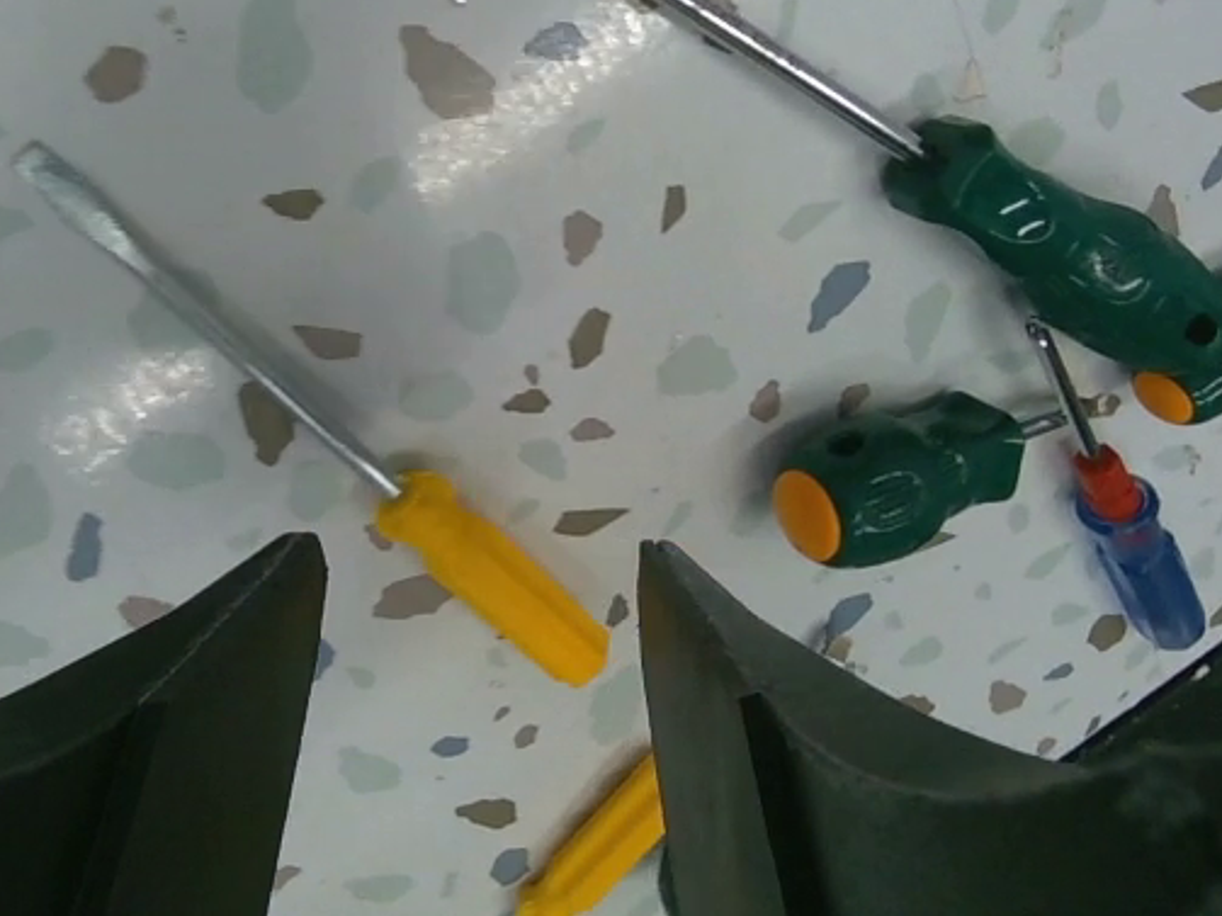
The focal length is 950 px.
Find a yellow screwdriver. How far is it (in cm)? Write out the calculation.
Pixel: (620, 834)
Edge pixels: (552, 858), (598, 901)
Span in the image = sqrt((598 - 552)^2 + (901 - 858)^2) = 63 px
True span ≈ 1.8 cm
Depth = focal length * true span / span in the image = 950 * 1.8 / 63 = 27.1 cm
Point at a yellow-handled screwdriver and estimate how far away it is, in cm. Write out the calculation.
Pixel: (462, 550)
Edge pixels: (16, 160), (600, 668)
Span in the image = sqrt((600 - 16)^2 + (668 - 160)^2) = 774 px
True span ≈ 15.8 cm
Depth = focal length * true span / span in the image = 950 * 15.8 / 774 = 19.4 cm
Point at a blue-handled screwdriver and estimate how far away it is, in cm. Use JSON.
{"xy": [1116, 501], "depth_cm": 25.7}
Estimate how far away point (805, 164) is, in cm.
20.0
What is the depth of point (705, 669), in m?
0.093
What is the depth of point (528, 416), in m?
0.207
